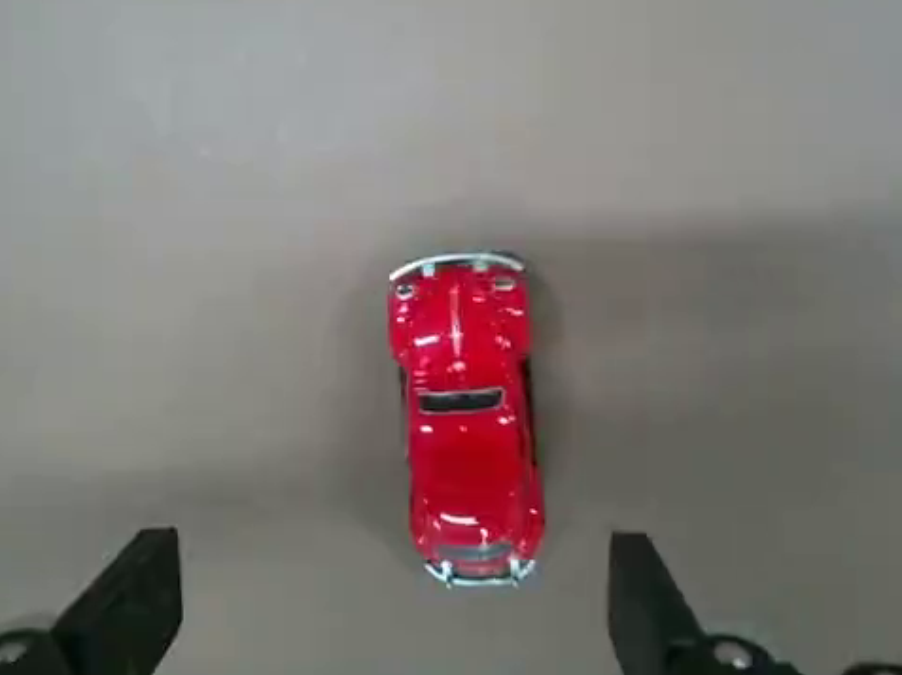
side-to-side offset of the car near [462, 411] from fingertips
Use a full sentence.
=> Measured sideways from the fingers, the position of the car near [462, 411] is 1.4 cm to the right.
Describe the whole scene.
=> A glossy red toy car with silver bumpers is seen from above on a plain grey surface. Soft shadows fall across the surface around it. Two dark gripper fingers reach in from the bottom left and bottom right.
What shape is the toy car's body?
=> Elongated with rounded ends
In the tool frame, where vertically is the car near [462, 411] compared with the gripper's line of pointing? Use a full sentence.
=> The up/down offset of the car near [462, 411] from the tool axis, in the gripper frame, is 0.8 cm up.
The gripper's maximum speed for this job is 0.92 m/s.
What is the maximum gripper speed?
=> The maximum gripper speed is 0.92 m/s.
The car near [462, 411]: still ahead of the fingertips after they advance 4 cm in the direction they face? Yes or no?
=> yes
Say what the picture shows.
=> A shiny red toy car sits on a plain grey surface, with two black gripper fingers at the bottom edge.
